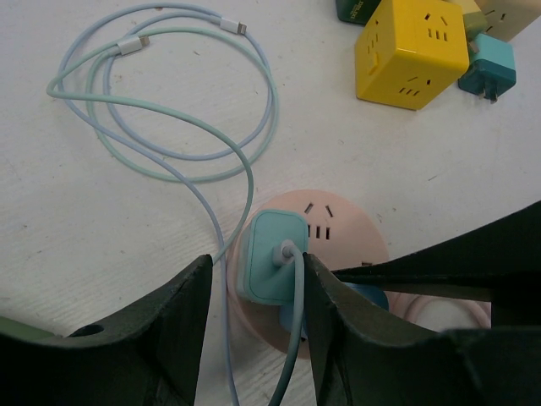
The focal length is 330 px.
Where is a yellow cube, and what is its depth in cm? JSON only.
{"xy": [410, 46], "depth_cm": 22.0}
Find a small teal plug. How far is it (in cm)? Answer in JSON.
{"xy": [491, 75], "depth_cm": 28.2}
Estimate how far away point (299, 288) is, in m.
0.138
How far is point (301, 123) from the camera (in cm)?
25.2
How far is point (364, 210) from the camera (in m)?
0.245
